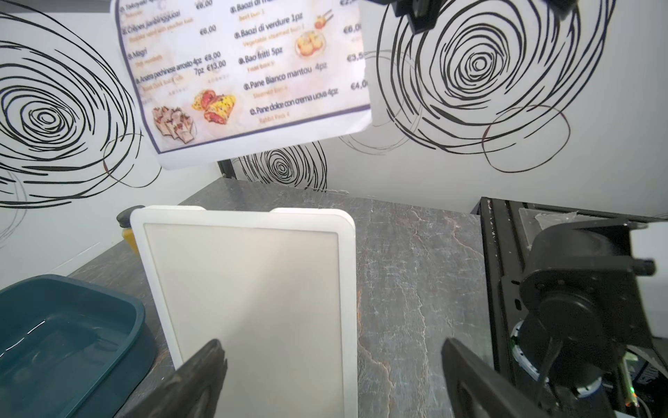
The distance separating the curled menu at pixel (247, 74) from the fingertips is 0.13 m.
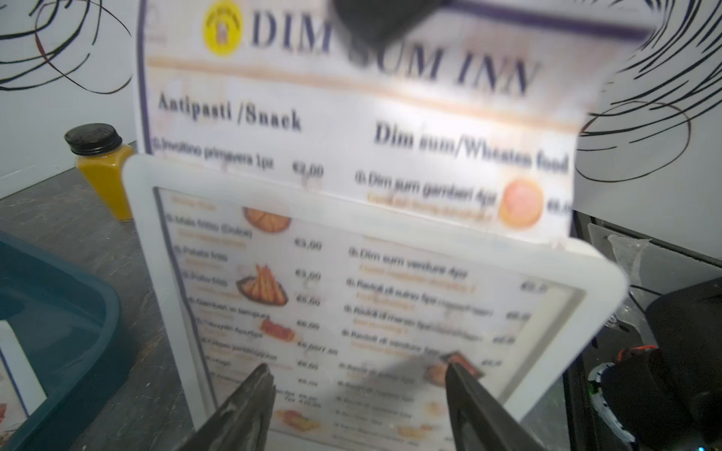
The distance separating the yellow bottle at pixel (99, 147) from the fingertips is 0.35 m.
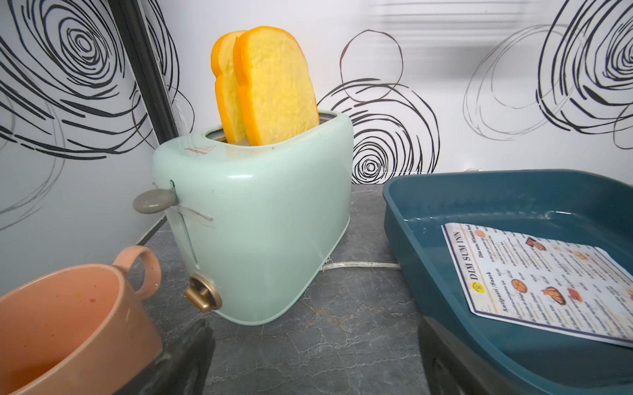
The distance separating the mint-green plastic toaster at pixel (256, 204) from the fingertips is 0.09 m.
